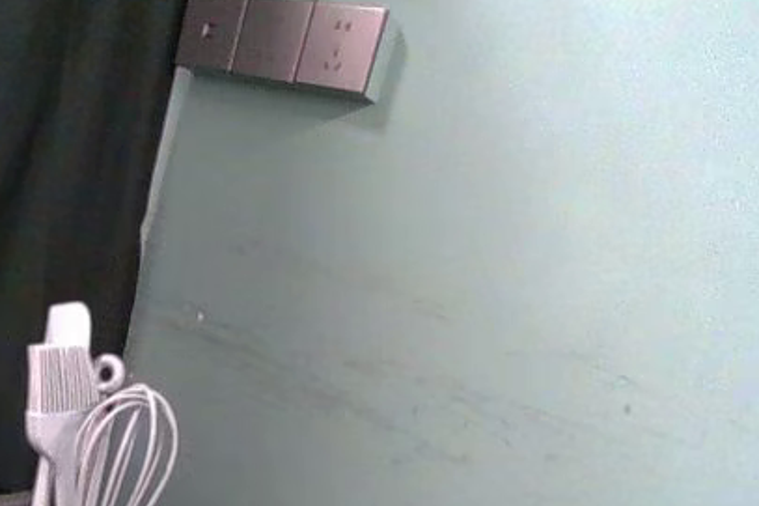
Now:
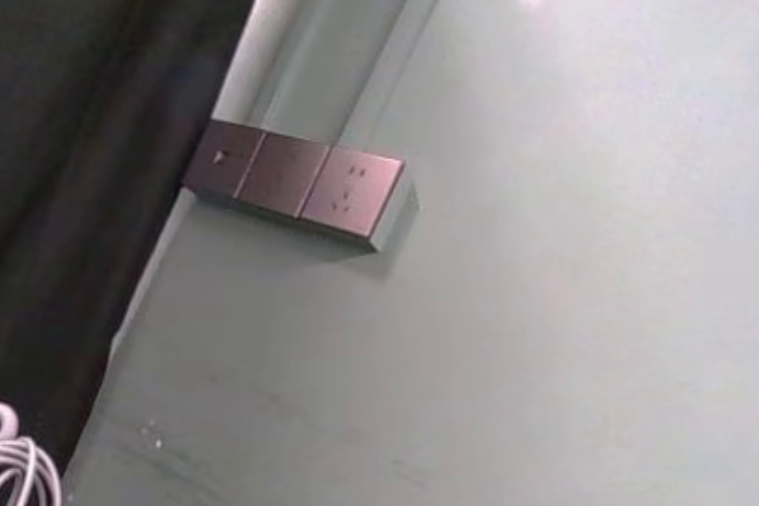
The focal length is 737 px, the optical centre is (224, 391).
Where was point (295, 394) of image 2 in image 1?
[316, 253]
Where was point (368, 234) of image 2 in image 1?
[362, 89]
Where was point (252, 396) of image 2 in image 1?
[278, 261]
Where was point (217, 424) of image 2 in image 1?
[250, 291]
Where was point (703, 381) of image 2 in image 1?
[687, 186]
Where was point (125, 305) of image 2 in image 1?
[145, 193]
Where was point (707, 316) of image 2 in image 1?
[689, 122]
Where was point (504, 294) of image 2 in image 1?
[498, 128]
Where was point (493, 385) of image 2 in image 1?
[496, 218]
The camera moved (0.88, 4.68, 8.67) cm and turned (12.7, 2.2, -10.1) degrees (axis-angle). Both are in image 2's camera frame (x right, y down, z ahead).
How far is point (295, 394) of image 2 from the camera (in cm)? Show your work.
Same point in image 1: (316, 253)
Lens distortion: small
With the camera's turn undone = (316, 253) rotated by (-12.7, -2.2, 10.1) degrees = (294, 433)
Shift in y = 433 - 394 = 39 px
Pixels from centre = 433 - 391 = 42 px
Depth = (focal length * move down - pixels from centre * move ahead) / shift = (737 * 4.68 - 42 * 8.67) / 39 = (3449.16 - 364.14) / 39 = 3085.02 / 39 = 79.1 cm
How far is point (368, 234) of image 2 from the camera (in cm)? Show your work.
Same point in image 1: (362, 89)
Lens distortion: small
With the camera's turn undone = (362, 89) rotated by (-12.7, -2.2, 10.1) degrees = (359, 291)
Shift in y = 291 - 234 = 57 px
Pixels from centre = 291 - 391 = -100 px
Depth = (focal length * move down - pixels from centre * move ahead) / shift = (737 * 4.68 - (-100) * 8.67) / 57 = (3449.16 - (-867)) / 57 = 4316.16 / 57 = 75.7 cm
